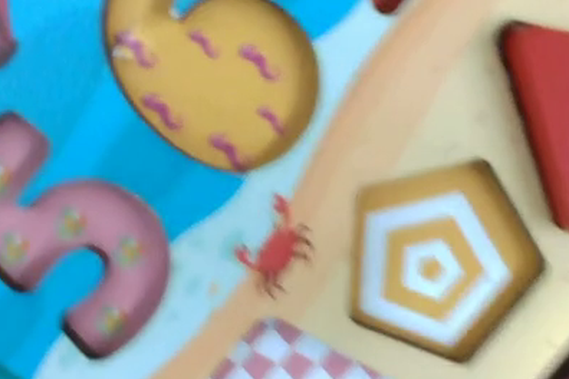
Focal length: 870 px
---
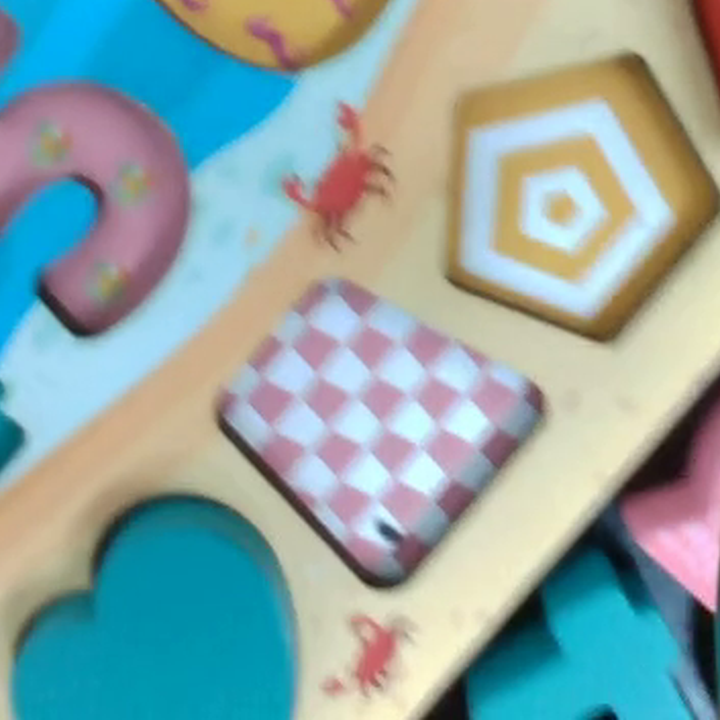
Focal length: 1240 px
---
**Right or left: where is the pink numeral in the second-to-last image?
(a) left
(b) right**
(a) left

